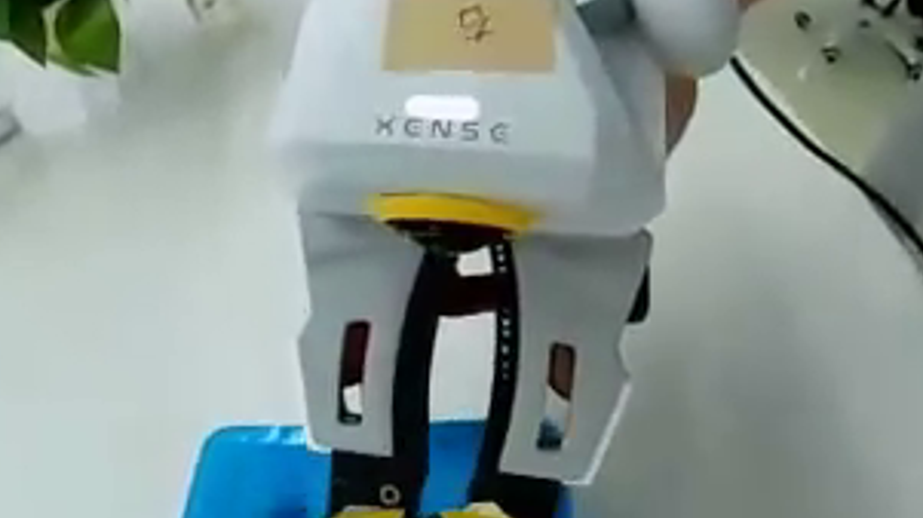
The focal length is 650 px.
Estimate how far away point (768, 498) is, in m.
0.205
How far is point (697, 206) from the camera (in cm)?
34.1
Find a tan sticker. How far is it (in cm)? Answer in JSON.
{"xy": [443, 26], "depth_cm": 9.5}
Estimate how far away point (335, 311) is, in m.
0.161
